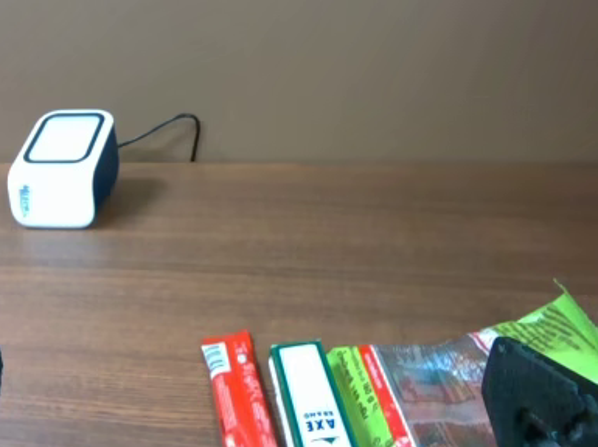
the long red stick packet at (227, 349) left/right of gripper: left
the white barcode scanner lateral position vs fingertips: 18 cm left
the white barcode scanner forward separation from the gripper tips along the tool axis: 38 cm
remaining stroke from fingertips to the long red stick packet: 19 cm
